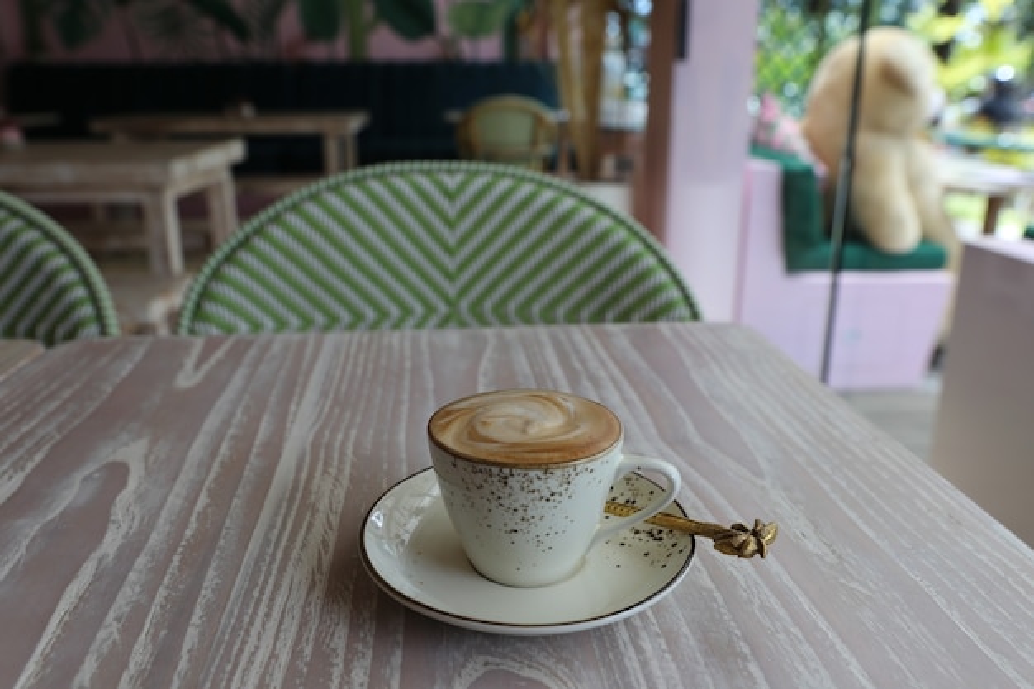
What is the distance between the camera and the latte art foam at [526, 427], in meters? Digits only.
0.630
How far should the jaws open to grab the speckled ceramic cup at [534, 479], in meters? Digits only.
0.089
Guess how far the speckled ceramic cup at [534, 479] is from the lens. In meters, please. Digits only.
0.604
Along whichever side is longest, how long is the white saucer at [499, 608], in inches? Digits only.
5.9
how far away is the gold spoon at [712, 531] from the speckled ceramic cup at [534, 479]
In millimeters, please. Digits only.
95
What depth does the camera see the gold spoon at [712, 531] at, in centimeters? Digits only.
64.0
